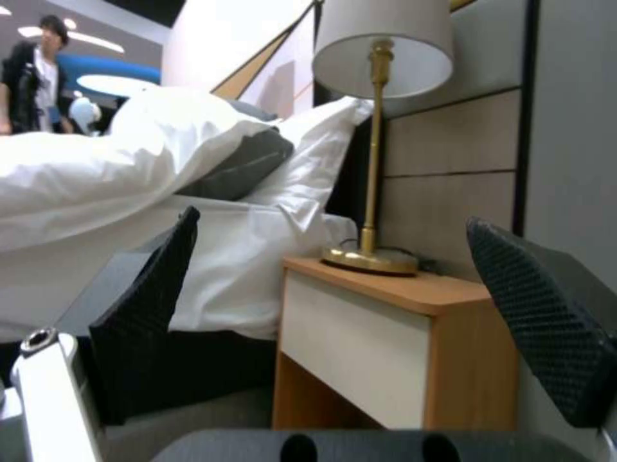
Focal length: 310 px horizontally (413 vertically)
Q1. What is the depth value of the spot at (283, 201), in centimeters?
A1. around 76.1 centimeters

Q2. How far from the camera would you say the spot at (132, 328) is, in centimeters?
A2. around 8.1 centimeters

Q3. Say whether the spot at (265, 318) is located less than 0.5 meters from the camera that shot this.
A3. no

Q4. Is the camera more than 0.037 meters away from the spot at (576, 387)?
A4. yes

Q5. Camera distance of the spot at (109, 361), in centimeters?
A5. around 7.3 centimeters

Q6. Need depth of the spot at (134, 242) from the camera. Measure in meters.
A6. around 0.556 meters

